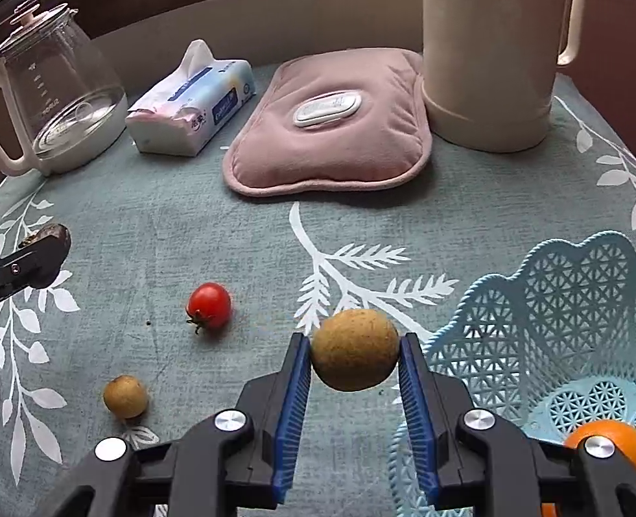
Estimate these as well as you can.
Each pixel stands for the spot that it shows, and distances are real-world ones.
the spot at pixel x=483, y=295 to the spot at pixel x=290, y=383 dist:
11cm
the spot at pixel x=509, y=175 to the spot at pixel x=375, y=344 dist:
23cm
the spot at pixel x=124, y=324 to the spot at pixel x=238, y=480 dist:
23cm
